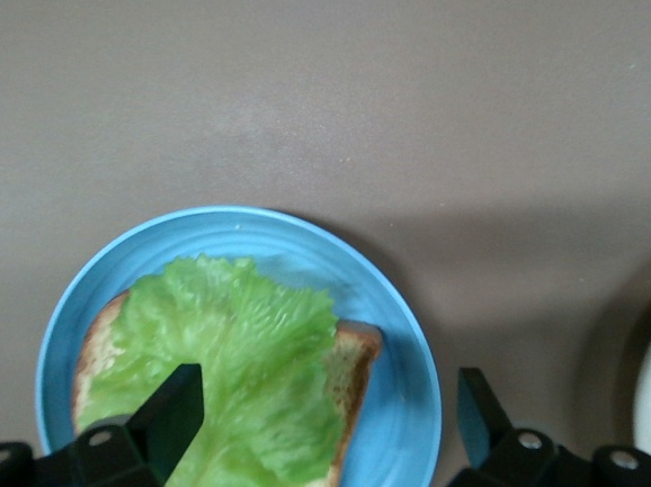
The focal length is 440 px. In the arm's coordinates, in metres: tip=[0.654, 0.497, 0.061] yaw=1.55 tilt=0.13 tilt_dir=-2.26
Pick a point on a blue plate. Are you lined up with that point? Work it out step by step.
Blue plate: pixel (397, 439)
Where the gripper would land: (351, 334)
Error right in the picture: about 0.022 m
Error up in the picture: about -0.065 m
Picture right, in the arm's axes = (cos(yaw), sin(yaw)) = (cos(1.55), sin(1.55)) = (0.021, 1.000)
Picture up, in the arm's axes = (-sin(yaw), cos(yaw)) = (-1.000, 0.021)
Move = error right * picture right + error up * picture up = 0.022 * (0.021, 1.000) + (-0.065) * (-1.000, 0.021) = (0.065, 0.021) m
Goal = tip + move = (0.654, 0.497) + (0.065, 0.021) = (0.719, 0.518) m
Length of the move = sqrt(0.065^2 + 0.021^2) = 0.068 m
Lined up (within 0.02 m)? 0.068 >= 0.02, so no
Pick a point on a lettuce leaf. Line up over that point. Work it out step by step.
Lettuce leaf: pixel (259, 334)
Where the gripper would land: (351, 334)
Error right in the picture: about -0.042 m
Error up in the picture: about 0.003 m
Picture right, in the arm's axes = (cos(yaw), sin(yaw)) = (cos(1.55), sin(1.55)) = (0.021, 1.000)
Picture up, in the arm's axes = (-sin(yaw), cos(yaw)) = (-1.000, 0.021)
Move = error right * picture right + error up * picture up = -0.042 * (0.021, 1.000) + 0.003 * (-1.000, 0.021) = (-0.004, -0.042) m
Goal = tip + move = (0.654, 0.497) + (-0.004, -0.042) = (0.650, 0.455) m
Length of the move = sqrt((-0.004)^2 + (-0.042)^2) = 0.042 m
Already lined up (within 0.02 m)? 0.042 >= 0.02, so no
